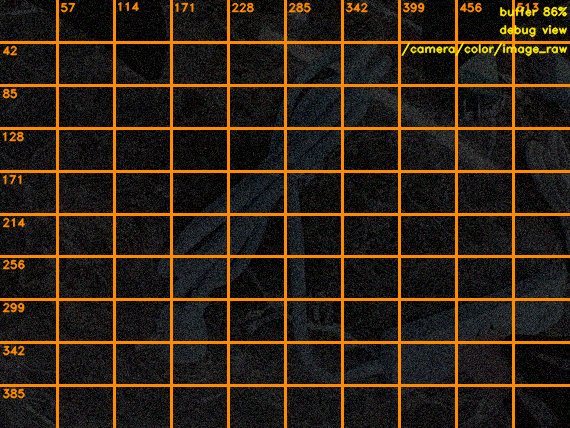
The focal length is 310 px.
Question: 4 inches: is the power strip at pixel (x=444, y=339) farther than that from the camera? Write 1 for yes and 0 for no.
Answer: 1

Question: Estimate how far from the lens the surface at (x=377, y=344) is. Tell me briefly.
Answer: Close to 7.7 inches.

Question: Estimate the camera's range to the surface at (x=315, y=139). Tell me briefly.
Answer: Roughly 5.8 inches.

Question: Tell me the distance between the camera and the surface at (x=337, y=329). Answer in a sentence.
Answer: That's 7.6 inches.

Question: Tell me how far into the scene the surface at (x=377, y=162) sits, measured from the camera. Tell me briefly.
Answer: Depth: 7.3 inches.

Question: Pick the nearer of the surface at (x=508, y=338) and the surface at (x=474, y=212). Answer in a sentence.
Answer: The surface at (x=508, y=338) is nearer the lens.

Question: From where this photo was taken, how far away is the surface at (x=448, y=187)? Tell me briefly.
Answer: 7.5 inches, roughly.

